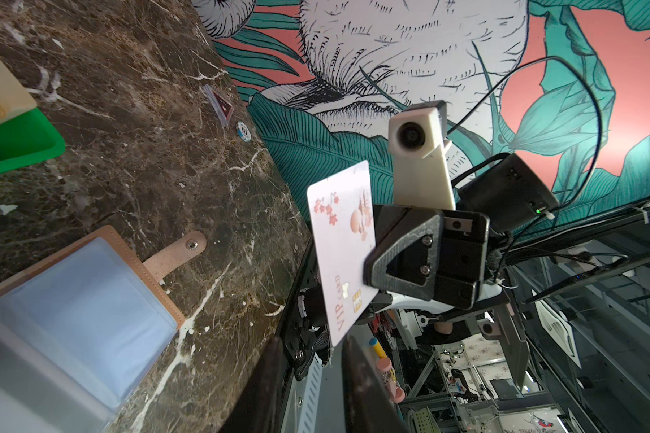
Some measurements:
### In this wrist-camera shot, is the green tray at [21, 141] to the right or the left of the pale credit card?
left

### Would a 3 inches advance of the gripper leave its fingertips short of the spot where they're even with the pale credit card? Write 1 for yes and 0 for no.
0

